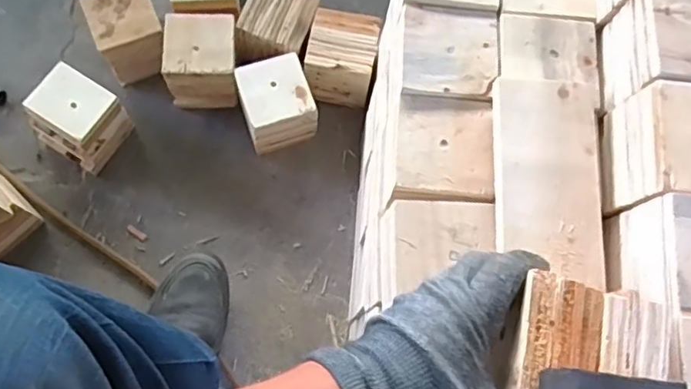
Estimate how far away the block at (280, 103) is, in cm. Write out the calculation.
Edges: (265, 59), (291, 145)
True span: about 12.5 cm
Span in pixels = sqrt((291 - 265)^2 + (145 - 59)^2) = 90 px
Focal length: about 580 px
Depth = focal length * true span / span in pixels = 580 * 12.5 / 90 = 80.6 cm
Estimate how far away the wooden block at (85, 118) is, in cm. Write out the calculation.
Edges: (35, 87), (119, 146)
True span: about 14.1 cm
Span in pixels = sqrt((119 - 35)^2 + (146 - 87)^2) = 103 px
Depth = focal length * true span / span in pixels = 580 * 14.1 / 103 = 79.4 cm
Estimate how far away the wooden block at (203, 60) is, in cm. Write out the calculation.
Edges: (199, 13), (199, 108)
True span: about 13.5 cm
Span in pixels = 108 - 13 = 95 px
Depth = focal length * true span / span in pixels = 580 * 13.5 / 95 = 82.4 cm
